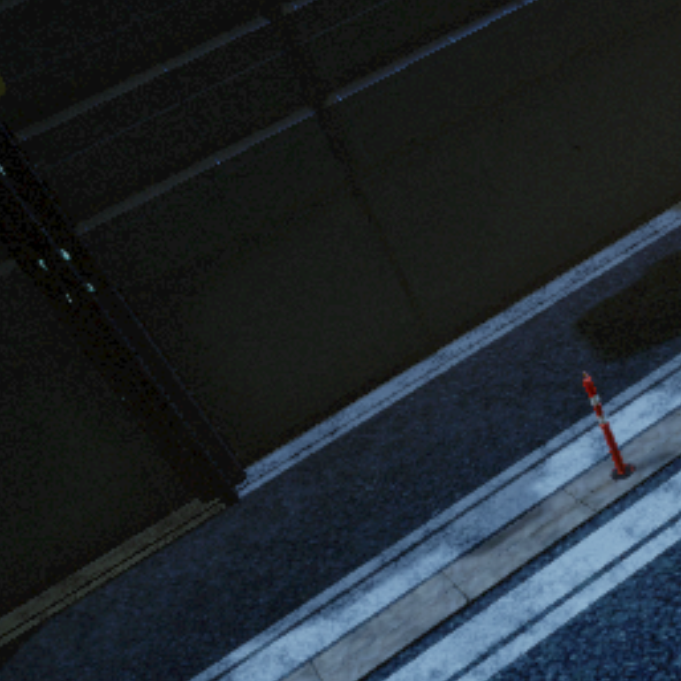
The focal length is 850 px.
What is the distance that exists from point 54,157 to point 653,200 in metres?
7.34

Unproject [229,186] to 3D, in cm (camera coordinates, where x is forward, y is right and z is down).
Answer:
(1013, -107, -152)

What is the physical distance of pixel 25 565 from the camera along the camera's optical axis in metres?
10.4

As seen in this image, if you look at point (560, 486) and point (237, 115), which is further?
point (237, 115)

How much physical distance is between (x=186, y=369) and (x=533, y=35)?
5.65m

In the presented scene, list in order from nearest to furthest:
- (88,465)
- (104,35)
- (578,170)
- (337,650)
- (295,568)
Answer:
(337,650) < (295,568) < (104,35) < (88,465) < (578,170)

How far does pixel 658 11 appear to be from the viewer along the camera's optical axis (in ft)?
36.9

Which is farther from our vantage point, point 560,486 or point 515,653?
point 560,486

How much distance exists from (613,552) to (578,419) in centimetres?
214

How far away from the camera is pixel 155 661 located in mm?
7754

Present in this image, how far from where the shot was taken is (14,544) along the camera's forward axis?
10.3m

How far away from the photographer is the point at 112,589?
9.49 meters

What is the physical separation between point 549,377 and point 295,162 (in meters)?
3.68

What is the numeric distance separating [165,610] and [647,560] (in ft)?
16.2

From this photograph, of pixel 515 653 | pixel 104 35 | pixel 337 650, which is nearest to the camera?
pixel 515 653

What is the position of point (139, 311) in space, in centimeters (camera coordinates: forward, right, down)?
(1029, -209, -20)

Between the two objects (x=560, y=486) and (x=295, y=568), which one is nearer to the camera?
(x=560, y=486)

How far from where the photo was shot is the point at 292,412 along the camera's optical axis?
35.9ft

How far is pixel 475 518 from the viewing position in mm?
7235

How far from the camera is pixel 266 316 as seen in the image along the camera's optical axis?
35.0 feet

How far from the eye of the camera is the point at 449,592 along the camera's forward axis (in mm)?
6433

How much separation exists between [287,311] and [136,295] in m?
1.64

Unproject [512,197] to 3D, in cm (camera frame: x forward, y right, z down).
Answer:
(1127, 225, -177)
